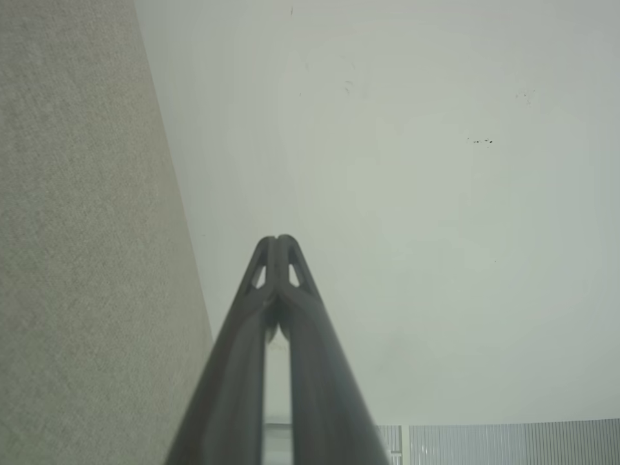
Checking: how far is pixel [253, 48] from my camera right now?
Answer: approximately 0.465 m
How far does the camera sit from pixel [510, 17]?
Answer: approximately 0.458 m
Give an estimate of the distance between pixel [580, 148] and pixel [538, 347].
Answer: approximately 0.567 m
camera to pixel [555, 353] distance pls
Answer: approximately 0.887 m
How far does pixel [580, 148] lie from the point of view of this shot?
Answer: approximately 0.585 m
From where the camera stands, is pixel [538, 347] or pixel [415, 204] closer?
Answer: pixel [415, 204]
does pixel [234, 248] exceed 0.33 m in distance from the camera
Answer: yes
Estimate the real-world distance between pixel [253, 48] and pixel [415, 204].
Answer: approximately 0.414 m
